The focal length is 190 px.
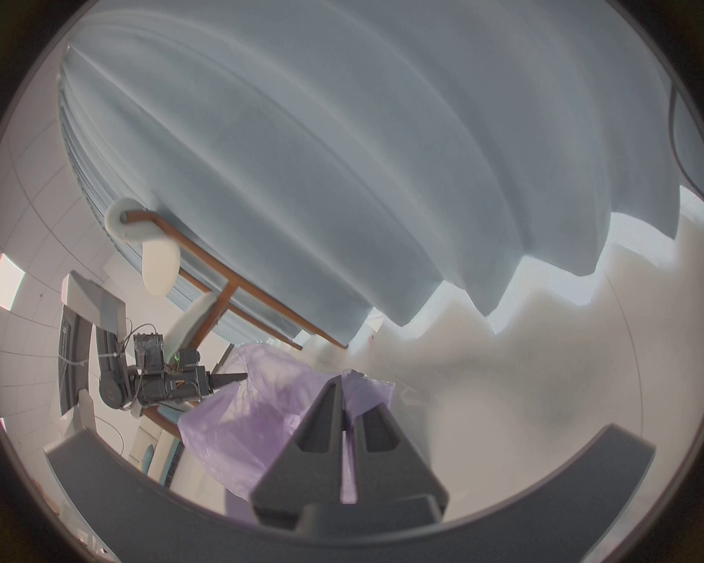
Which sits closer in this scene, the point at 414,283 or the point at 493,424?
the point at 493,424

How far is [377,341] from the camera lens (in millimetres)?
490

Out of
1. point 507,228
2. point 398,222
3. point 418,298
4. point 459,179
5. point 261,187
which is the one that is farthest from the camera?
point 418,298

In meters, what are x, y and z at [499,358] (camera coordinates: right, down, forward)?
(0.233, 0.120, 0.236)

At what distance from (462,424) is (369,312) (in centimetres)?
37.7

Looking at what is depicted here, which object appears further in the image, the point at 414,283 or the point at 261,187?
the point at 414,283

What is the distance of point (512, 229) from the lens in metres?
0.220

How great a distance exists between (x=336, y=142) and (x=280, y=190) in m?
0.117

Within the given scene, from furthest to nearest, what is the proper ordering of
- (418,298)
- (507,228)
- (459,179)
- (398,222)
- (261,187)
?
(418,298), (398,222), (261,187), (507,228), (459,179)

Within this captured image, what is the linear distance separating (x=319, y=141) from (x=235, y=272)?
361 millimetres

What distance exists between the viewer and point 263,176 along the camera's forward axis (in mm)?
264

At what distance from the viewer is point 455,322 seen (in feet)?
1.128

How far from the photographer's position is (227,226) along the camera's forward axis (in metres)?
0.387

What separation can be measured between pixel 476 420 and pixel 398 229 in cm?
34.4

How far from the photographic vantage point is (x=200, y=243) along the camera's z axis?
39.7cm

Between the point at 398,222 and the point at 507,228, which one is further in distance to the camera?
the point at 398,222

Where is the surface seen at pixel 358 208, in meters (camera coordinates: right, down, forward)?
(0.014, -0.127, 0.316)

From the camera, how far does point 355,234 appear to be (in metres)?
0.328

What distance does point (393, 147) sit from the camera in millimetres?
155

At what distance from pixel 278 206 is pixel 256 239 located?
0.171 meters

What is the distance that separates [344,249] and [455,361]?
281 millimetres

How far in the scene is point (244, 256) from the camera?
1.367 ft

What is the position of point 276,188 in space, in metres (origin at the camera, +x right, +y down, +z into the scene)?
(-0.119, -0.150, 0.275)
